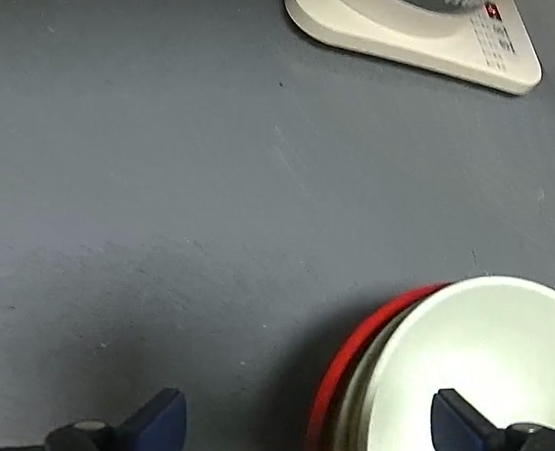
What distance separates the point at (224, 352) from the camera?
around 10.7 in

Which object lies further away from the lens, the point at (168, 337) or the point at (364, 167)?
the point at (364, 167)

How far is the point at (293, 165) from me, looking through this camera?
around 13.2 in

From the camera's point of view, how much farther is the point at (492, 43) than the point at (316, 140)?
around 2.9 in

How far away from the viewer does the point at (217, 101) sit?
around 13.3 in

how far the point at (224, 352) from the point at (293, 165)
around 4.8 in

